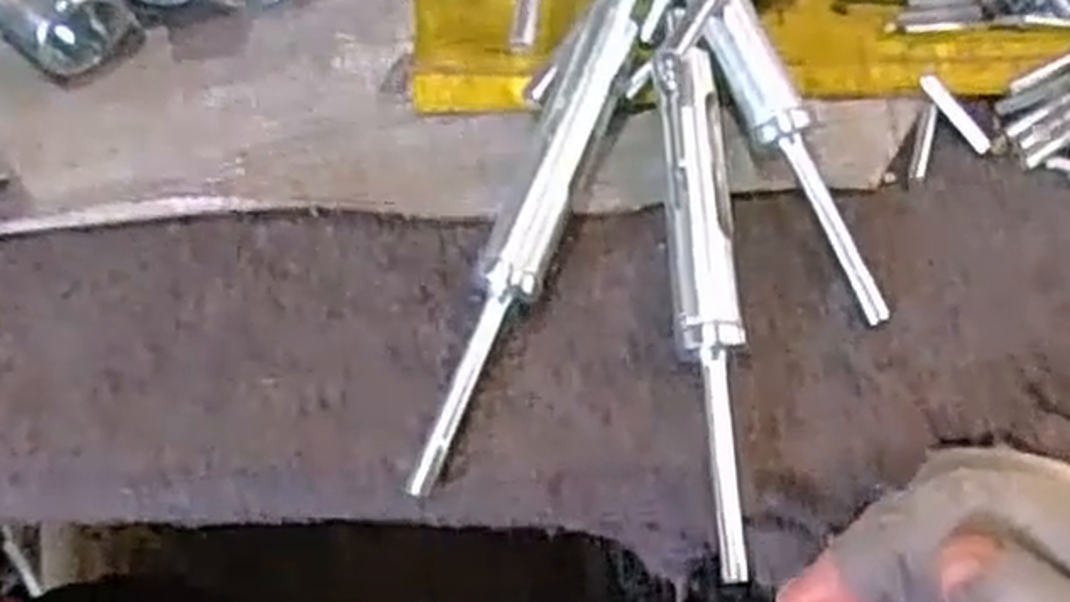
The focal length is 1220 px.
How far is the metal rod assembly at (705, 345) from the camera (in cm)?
32.4
